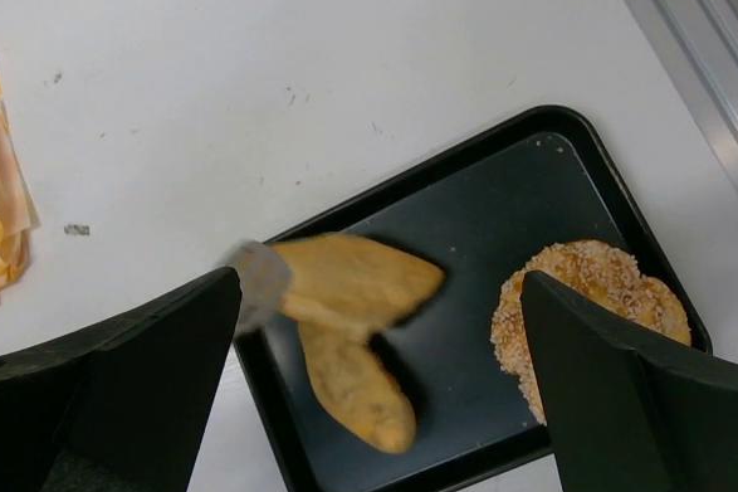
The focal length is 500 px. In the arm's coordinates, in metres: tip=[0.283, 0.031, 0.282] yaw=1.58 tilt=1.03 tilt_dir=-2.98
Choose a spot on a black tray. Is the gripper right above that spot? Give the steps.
Black tray: pixel (534, 183)
Going straight down, the gripper lands at: (470, 284)
Offset right in the picture ≈ 0.054 m
Offset up in the picture ≈ 0.082 m
Picture right, in the arm's axes = (cos(yaw), sin(yaw)) = (cos(1.58), sin(1.58)) = (-0.009, 1.000)
Picture up, in the arm's axes = (-sin(yaw), cos(yaw)) = (-1.000, -0.009)
Move = offset right × picture right + offset up × picture up = 0.054 × (-0.009, 1.000) + 0.082 × (-1.000, -0.009) = (-0.082, 0.053) m
New position = tip + move = (0.283, 0.031) + (-0.082, 0.053) = (0.201, 0.084) m
Length of the move = √((-0.082)² + 0.053²) = 0.098 m
Lined up (within 0.02 m)? 0.098 ≥ 0.02, so no
